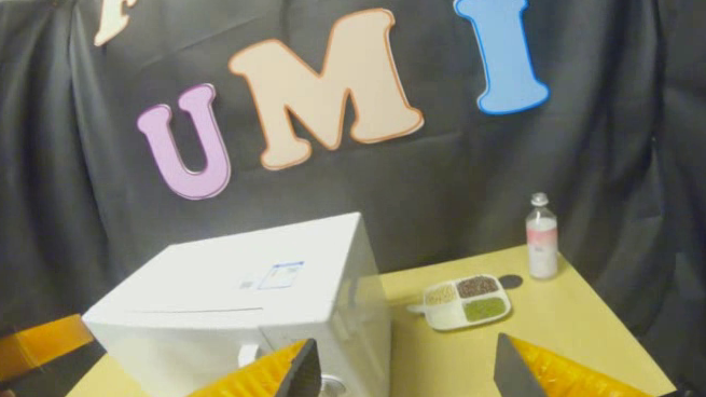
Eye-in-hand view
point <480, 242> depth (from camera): 75 centimeters
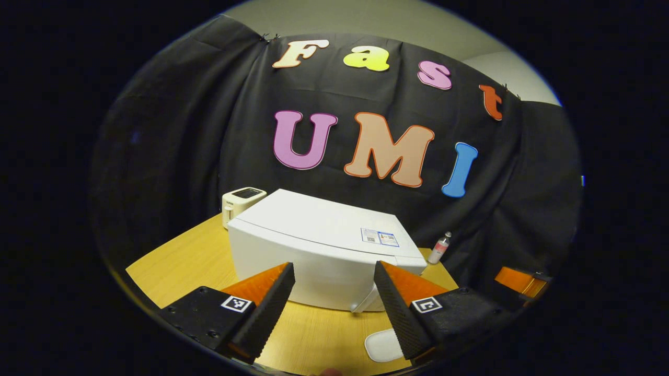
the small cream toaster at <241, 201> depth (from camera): 54 centimeters
